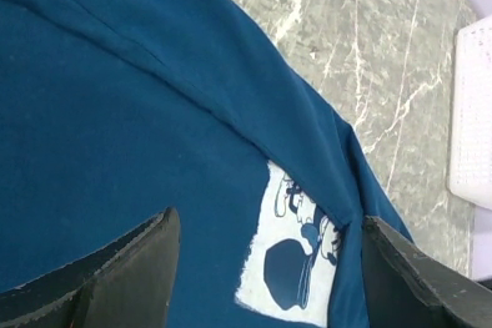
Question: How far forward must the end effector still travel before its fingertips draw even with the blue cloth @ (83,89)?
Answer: Still 112 millimeters.

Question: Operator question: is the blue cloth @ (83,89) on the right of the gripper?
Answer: no

